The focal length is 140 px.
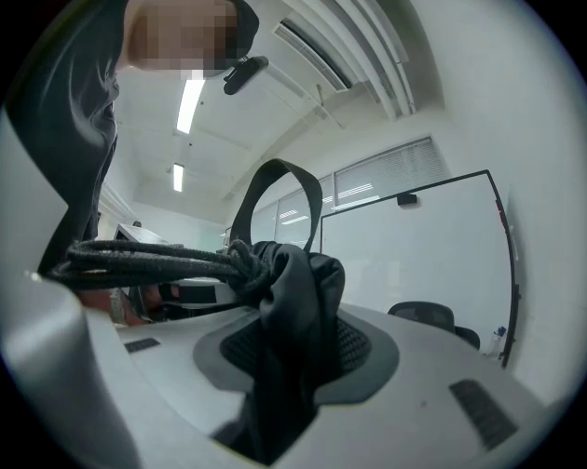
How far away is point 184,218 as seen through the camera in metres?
3.509

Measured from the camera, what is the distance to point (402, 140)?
0.972m

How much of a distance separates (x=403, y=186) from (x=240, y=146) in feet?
9.074

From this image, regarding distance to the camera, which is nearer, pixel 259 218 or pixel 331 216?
pixel 331 216

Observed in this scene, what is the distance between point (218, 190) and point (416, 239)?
4.668 m

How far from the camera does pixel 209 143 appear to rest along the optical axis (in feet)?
7.394

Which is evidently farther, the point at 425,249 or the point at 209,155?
the point at 209,155

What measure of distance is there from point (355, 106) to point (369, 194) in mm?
1348

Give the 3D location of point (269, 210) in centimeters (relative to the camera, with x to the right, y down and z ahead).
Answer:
(-42.9, -42.8, 249.5)

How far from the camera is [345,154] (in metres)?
1.463

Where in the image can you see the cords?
(155, 261)

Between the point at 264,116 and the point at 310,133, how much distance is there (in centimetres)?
79.3

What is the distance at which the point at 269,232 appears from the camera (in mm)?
2363

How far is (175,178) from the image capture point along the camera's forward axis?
7.953 ft

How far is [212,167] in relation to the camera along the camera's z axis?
2924 mm

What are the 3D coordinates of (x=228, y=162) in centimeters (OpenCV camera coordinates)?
(-148.0, -163.7, 283.8)

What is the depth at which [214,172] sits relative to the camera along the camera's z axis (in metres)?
3.133
